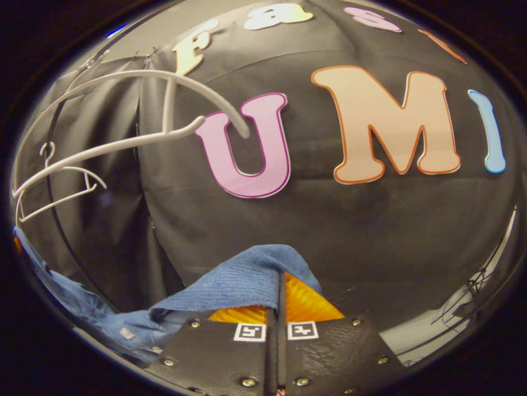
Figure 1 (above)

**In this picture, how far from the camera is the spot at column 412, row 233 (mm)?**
Around 315 mm

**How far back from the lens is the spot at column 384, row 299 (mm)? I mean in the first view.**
Around 372 mm

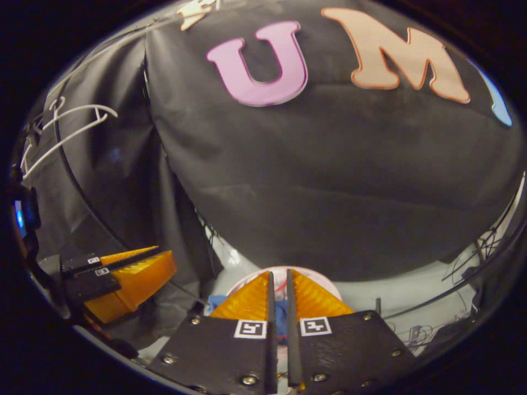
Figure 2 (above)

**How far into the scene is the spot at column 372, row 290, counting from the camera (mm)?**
Around 627 mm

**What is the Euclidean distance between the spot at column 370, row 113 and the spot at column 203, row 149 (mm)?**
Around 507 mm

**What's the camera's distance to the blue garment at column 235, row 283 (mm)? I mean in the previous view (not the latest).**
Around 102 mm

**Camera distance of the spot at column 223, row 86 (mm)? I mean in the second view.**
Around 397 mm

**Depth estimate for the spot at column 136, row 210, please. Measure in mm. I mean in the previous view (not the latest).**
Around 577 mm

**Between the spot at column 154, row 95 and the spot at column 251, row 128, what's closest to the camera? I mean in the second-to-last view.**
The spot at column 251, row 128

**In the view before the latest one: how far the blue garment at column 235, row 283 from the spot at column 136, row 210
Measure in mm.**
Around 685 mm

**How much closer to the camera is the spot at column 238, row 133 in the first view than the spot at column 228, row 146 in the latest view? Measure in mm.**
81 mm

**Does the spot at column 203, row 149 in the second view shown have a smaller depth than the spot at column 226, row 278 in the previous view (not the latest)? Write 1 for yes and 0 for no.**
0

